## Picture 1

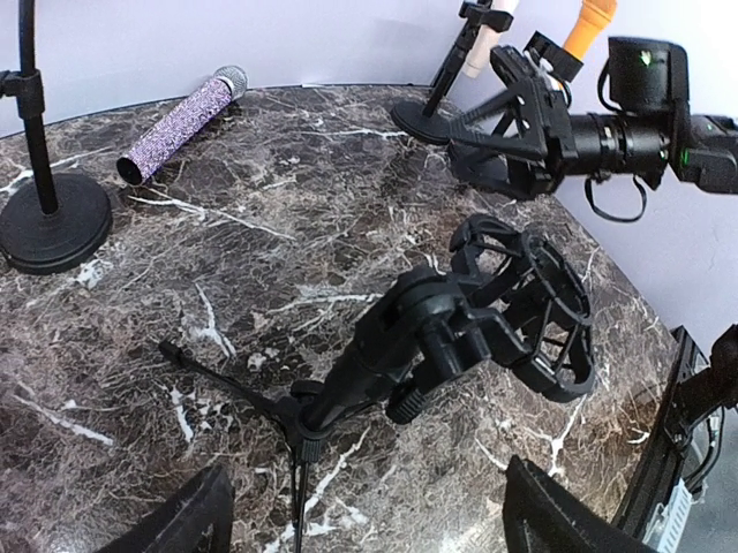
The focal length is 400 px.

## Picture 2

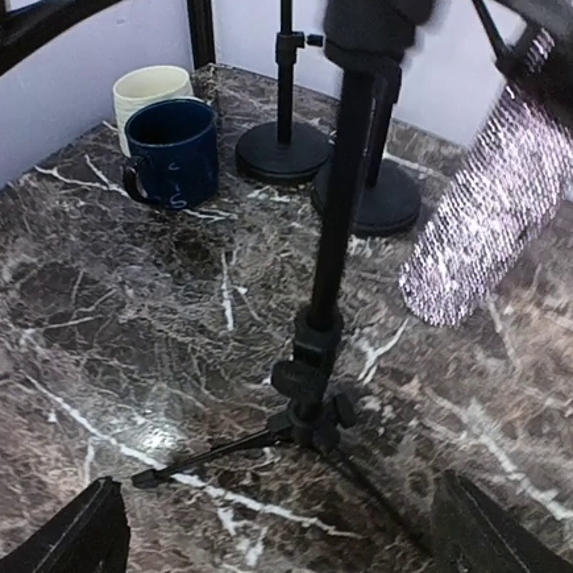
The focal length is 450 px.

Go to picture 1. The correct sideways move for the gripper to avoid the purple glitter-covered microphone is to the right.
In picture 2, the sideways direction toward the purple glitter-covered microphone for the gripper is right.
